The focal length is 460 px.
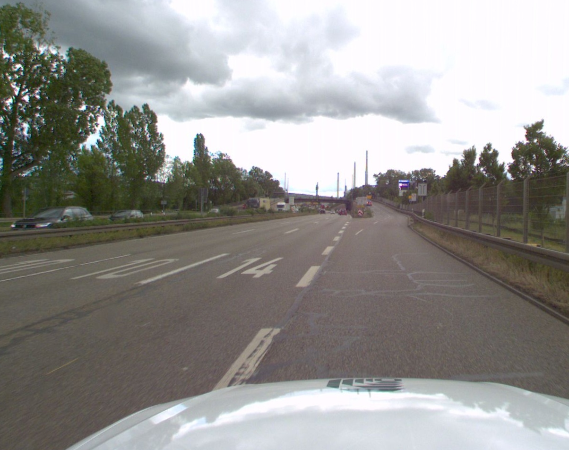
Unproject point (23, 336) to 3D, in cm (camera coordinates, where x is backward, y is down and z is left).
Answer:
(-606, 128, 298)

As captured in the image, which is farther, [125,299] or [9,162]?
[9,162]

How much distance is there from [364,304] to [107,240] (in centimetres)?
1755

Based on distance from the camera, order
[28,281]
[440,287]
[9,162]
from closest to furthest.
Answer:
[440,287]
[28,281]
[9,162]

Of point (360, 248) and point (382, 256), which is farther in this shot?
point (360, 248)

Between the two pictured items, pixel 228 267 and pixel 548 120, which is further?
pixel 548 120

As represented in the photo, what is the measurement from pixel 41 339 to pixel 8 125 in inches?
2129

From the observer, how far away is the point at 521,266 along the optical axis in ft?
29.7

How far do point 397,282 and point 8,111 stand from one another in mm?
54207

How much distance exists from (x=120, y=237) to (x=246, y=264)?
12833 mm

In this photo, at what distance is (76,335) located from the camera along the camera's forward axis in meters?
5.98

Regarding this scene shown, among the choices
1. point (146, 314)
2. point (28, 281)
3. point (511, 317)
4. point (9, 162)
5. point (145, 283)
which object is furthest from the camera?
point (9, 162)

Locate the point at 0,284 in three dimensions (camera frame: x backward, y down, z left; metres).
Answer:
(-10.39, 1.17, 5.57)

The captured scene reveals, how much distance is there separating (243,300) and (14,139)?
5706 cm

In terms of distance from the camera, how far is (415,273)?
32.3 feet

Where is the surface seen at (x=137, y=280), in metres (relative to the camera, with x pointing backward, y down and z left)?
(-10.42, 1.14, 2.99)

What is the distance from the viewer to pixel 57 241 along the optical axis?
19.4 metres

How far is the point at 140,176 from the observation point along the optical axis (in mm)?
83517

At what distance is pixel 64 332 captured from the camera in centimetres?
618

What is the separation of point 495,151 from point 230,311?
75.1 ft

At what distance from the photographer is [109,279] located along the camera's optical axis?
10.7m

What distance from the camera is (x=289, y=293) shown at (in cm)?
801

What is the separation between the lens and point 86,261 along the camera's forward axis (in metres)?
14.6
